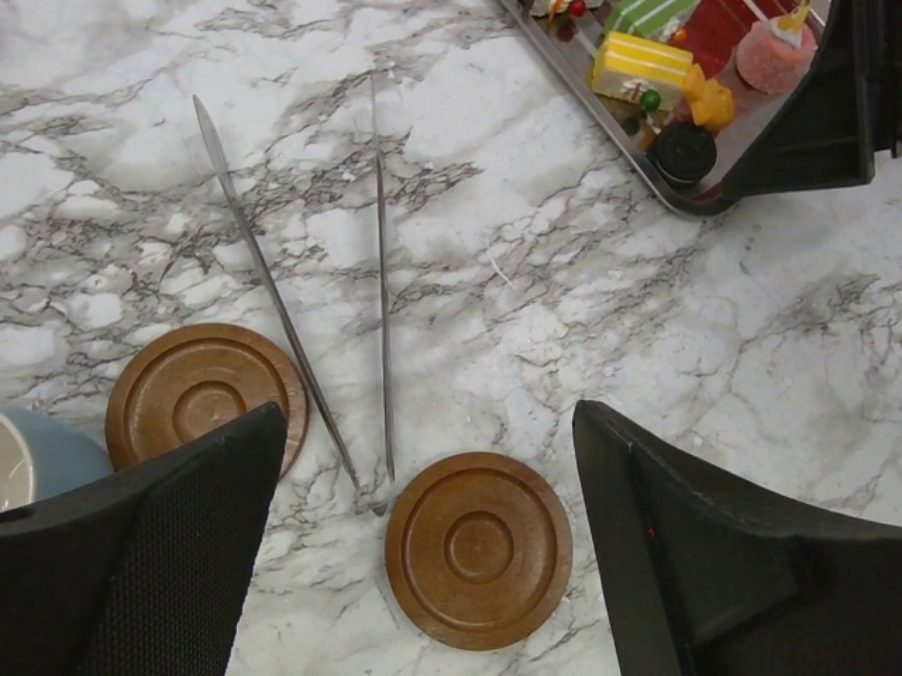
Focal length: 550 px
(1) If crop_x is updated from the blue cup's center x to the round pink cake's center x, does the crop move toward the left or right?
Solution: right
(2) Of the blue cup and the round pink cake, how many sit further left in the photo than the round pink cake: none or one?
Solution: one
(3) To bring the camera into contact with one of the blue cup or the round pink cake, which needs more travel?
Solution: the round pink cake
